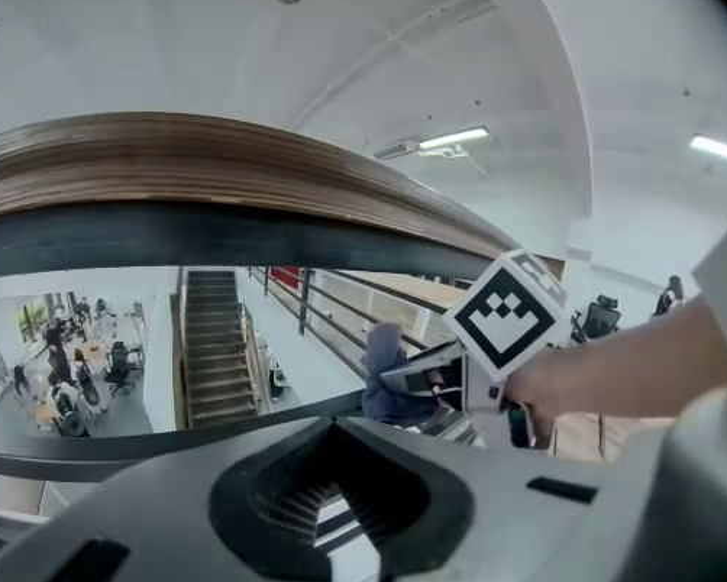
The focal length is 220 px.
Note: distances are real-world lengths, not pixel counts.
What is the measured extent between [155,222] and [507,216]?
16.038 ft

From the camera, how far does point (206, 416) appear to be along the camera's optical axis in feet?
9.055

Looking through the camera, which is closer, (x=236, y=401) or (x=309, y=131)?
(x=236, y=401)

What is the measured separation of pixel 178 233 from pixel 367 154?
609.7 cm

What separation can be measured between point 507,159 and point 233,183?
5085 mm

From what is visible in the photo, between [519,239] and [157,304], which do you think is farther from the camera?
[519,239]

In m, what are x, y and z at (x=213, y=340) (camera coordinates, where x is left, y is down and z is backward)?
(3.018, 0.989, -3.721)

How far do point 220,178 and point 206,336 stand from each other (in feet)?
15.735

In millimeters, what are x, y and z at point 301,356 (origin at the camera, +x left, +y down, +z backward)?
(509, 553, -1724)

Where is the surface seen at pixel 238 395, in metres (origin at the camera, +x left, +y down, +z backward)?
(2.245, 1.908, -3.292)

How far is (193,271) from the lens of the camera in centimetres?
450.7

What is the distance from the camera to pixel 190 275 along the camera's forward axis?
438.4cm

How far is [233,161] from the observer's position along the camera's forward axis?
0.146 m

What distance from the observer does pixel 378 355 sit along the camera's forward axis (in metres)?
0.260

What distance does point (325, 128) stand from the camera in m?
4.093

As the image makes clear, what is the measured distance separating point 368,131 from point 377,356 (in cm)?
513.2

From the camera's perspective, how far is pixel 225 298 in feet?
14.762

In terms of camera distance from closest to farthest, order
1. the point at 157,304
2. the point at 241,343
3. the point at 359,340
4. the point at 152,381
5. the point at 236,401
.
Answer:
the point at 359,340 < the point at 152,381 < the point at 157,304 < the point at 236,401 < the point at 241,343

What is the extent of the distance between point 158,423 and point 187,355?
2084mm

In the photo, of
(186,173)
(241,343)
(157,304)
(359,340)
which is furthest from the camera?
(241,343)

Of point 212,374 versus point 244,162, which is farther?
point 212,374

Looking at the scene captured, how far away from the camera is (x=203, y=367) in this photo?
3280 mm

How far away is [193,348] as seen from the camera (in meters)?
3.387
